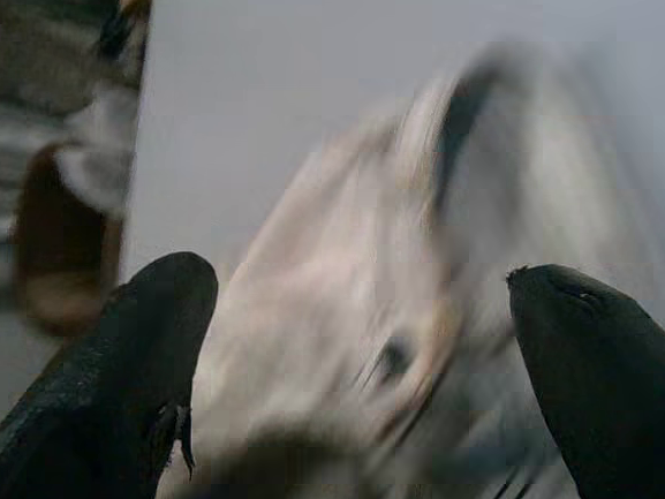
estimated depth of the spot at pixel (544, 310): 9 cm
true distance the spot at pixel (143, 309) to the spot at pixel (633, 201): 13 cm
the spot at pixel (143, 309) distance from viewpoint: 7 cm
the spot at pixel (633, 201) distance to camera: 13 cm
the spot at pixel (561, 73) depth (from camera): 16 cm
